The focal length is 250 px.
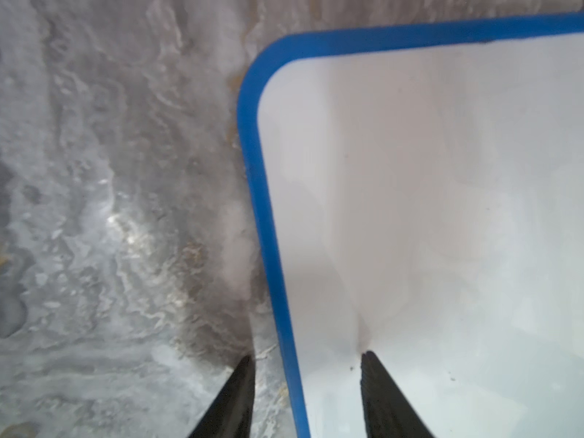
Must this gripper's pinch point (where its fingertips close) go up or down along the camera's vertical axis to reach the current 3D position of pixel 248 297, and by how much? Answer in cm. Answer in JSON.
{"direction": "up", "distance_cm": 2.6}

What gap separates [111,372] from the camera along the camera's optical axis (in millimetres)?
87

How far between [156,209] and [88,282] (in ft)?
0.098

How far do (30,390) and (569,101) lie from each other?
0.207 meters

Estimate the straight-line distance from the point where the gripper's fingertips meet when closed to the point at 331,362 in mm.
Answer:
12

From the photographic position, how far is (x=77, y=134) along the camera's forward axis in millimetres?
69

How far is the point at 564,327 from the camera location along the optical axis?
11.2cm

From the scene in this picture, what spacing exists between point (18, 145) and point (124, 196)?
0.085 ft

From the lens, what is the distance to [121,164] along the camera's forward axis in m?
0.072

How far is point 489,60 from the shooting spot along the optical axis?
0.249ft

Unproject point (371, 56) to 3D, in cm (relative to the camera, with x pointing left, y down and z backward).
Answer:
(-2.4, -4.5, -7.2)

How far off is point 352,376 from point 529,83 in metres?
0.123

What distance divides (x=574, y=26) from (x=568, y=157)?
4.1 centimetres

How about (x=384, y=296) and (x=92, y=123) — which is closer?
(x=92, y=123)

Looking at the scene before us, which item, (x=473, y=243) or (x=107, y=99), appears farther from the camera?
(x=473, y=243)

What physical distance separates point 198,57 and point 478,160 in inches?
3.76

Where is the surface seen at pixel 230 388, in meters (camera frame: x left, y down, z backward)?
(0.018, 0.048, -0.075)

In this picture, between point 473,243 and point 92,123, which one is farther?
point 473,243

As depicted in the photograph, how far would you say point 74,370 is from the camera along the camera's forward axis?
8.5cm

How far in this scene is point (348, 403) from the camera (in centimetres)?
10.7

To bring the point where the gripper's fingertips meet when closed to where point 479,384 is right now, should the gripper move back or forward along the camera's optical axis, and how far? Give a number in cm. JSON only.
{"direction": "forward", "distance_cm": 2.2}

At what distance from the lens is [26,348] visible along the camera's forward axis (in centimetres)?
8.1

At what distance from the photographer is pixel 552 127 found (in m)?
0.083

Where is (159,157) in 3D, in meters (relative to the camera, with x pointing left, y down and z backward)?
(0.037, -0.016, -0.073)

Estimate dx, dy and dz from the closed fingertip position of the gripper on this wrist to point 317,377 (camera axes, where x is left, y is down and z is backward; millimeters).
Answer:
(-4, 10, -7)
